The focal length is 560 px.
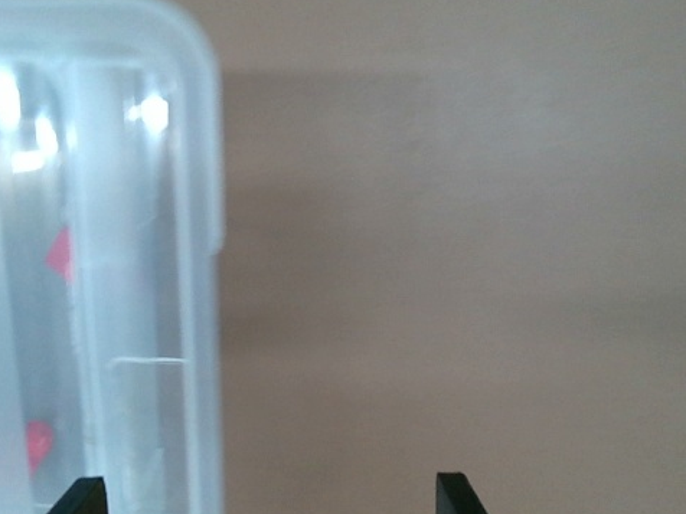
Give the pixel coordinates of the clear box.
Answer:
[192,107]

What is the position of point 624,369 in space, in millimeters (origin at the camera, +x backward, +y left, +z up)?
(-443, -219, -88)

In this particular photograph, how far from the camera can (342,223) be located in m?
0.423

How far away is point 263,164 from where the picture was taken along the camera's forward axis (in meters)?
0.415

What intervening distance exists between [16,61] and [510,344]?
0.400 m

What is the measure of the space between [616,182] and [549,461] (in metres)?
0.225

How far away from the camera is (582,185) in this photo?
0.422m

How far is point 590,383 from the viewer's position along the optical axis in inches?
17.50

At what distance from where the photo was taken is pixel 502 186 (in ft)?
1.381

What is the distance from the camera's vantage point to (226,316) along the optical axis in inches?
16.99

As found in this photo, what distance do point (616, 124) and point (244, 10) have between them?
0.278 metres

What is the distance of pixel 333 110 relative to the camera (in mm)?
410

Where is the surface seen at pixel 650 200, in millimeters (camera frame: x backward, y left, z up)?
(-425, -226, 41)

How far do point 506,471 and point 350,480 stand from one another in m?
0.127

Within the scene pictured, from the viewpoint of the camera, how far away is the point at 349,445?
17.68 inches
